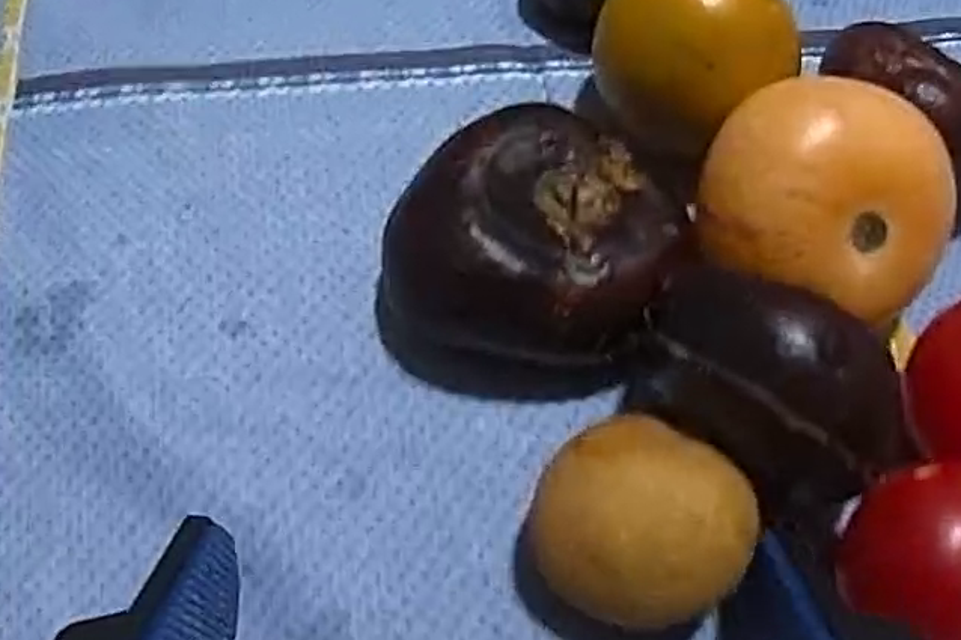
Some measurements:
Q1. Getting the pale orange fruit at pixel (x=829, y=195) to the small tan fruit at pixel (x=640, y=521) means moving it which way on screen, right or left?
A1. left

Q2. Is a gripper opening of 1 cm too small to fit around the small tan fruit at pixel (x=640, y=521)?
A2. yes

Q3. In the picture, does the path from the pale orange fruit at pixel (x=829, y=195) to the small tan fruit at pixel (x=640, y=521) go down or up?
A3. down

